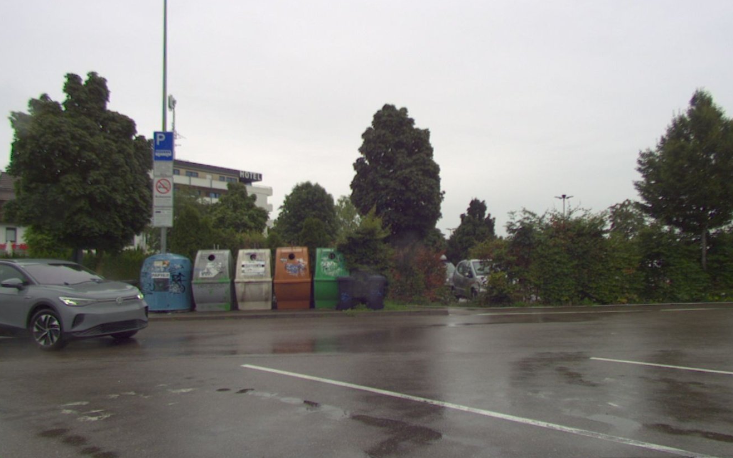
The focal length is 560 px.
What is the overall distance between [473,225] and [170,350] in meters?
45.1

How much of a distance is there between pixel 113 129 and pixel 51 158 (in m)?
2.49

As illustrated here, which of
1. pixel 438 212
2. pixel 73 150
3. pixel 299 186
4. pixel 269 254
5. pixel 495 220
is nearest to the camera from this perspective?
pixel 269 254

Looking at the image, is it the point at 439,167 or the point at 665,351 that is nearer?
the point at 665,351

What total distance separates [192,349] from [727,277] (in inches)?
633

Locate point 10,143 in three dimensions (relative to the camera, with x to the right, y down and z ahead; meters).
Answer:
(-10.67, -2.47, 16.62)

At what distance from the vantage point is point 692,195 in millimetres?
17143

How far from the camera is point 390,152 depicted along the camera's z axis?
1972 centimetres

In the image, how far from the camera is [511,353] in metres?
16.8

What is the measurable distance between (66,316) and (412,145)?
44.8 feet

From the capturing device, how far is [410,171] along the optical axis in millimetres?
19078

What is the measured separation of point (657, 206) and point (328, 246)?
35.4 feet

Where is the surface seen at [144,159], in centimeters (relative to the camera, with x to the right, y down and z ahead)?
(-797, -242, 1997)

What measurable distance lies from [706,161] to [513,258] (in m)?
6.55

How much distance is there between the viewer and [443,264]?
57.9 ft

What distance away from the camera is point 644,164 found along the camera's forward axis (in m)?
18.9

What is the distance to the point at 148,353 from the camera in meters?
14.8

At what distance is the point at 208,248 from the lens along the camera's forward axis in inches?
672

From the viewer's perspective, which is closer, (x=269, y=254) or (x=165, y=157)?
(x=269, y=254)

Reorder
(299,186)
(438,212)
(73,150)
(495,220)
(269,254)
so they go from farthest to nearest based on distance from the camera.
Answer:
(299,186)
(495,220)
(438,212)
(73,150)
(269,254)

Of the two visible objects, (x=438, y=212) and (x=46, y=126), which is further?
(x=438, y=212)

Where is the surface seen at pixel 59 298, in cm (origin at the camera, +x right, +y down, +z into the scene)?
(-534, 117, 955)

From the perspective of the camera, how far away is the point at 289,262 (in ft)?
50.2
